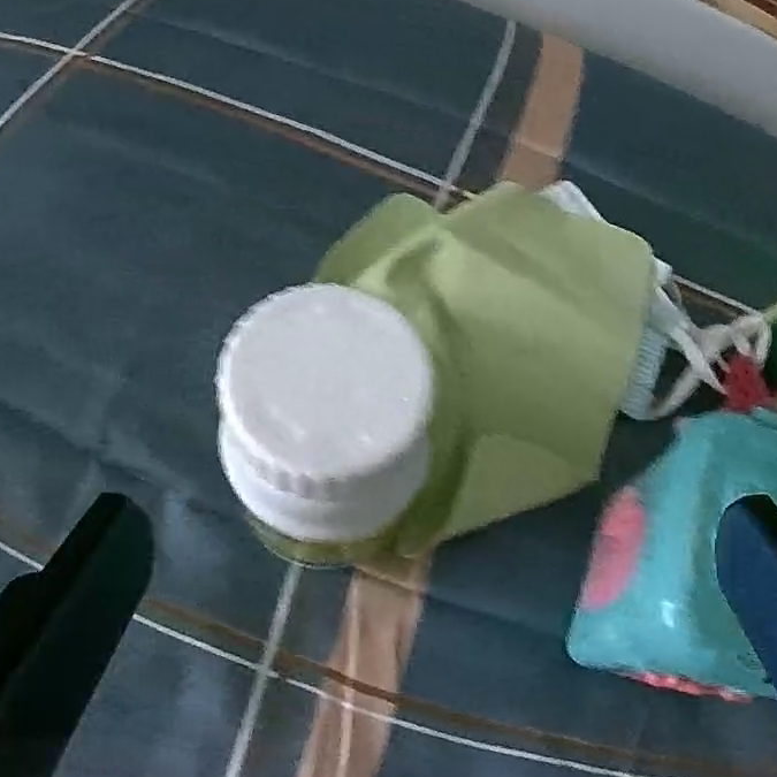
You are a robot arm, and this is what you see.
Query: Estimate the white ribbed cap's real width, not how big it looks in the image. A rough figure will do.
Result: 48 mm.
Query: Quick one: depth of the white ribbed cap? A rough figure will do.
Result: 156 mm.
